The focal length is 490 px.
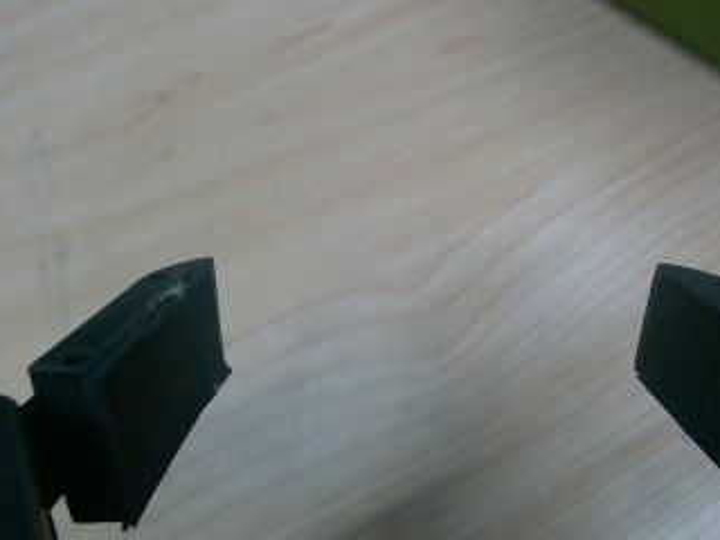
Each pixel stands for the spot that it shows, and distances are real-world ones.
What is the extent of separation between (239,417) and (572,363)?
0.104 metres

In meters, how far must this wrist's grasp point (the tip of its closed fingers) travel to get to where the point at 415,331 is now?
0.048

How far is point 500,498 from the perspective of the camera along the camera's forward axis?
13.1 centimetres

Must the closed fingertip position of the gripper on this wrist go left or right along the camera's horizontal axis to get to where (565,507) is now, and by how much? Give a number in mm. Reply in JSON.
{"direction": "right", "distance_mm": 39}

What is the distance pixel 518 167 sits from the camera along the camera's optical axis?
18.7 cm

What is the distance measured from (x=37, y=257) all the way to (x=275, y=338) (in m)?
0.112

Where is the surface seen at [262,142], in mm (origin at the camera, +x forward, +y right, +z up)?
(216, -43, 56)

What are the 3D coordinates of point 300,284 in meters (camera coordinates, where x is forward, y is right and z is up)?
(0.176, -0.021, -0.005)

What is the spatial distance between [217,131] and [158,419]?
17.6 cm

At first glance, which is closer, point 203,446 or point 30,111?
point 203,446

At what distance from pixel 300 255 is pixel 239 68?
0.121m

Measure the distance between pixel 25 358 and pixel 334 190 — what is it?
127 millimetres

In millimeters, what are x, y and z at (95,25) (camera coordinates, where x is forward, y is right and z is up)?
(291, -153, 142)

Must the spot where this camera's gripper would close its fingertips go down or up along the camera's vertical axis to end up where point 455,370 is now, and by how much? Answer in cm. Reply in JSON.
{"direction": "down", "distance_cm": 2.4}

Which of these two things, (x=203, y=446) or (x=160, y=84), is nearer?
(x=203, y=446)

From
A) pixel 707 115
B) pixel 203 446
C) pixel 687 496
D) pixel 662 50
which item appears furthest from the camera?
pixel 662 50

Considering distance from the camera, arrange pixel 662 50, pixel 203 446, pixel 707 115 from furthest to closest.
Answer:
1. pixel 662 50
2. pixel 707 115
3. pixel 203 446

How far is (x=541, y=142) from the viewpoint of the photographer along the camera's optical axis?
19.1 centimetres

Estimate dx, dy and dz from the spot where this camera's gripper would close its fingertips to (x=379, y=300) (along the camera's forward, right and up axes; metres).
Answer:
(0.055, -0.009, -0.003)

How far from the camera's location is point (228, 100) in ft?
0.772

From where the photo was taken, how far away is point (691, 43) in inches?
7.86

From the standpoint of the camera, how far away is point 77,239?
205 mm

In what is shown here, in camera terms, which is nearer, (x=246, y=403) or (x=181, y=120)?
(x=246, y=403)

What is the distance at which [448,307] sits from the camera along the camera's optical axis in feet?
0.530

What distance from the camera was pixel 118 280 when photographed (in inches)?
7.50

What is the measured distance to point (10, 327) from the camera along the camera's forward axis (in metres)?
0.188

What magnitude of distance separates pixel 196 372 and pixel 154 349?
0.043 ft
